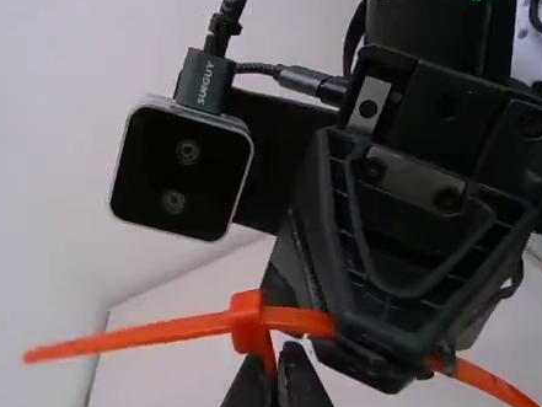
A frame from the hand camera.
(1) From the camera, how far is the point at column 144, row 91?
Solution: 83.2 centimeters.
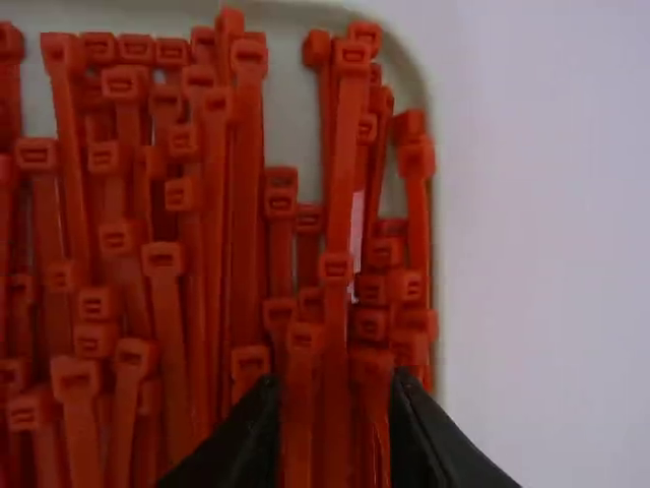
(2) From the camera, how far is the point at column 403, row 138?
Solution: 11.3 centimeters.
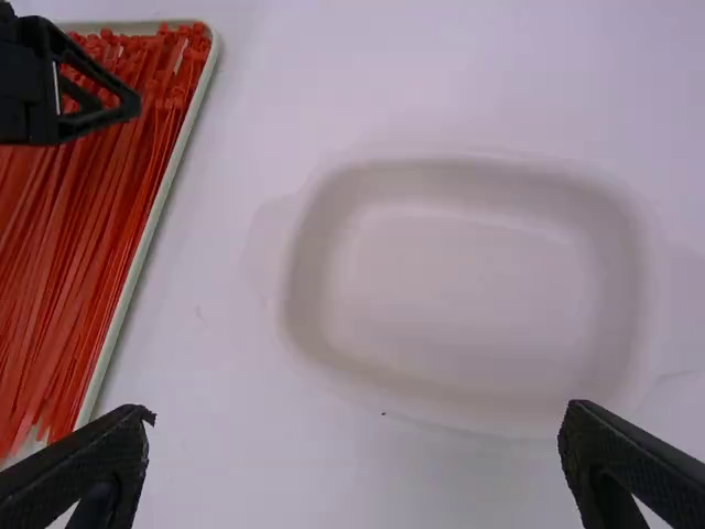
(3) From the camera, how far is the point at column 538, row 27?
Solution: 30.4 centimeters.
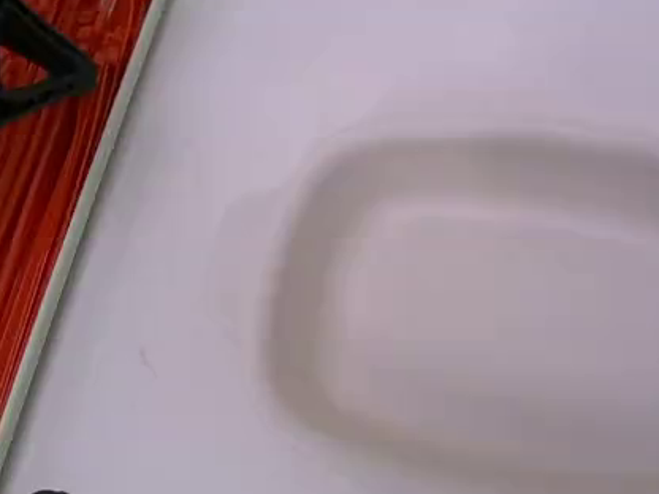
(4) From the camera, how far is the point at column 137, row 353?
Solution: 30.2 centimeters.
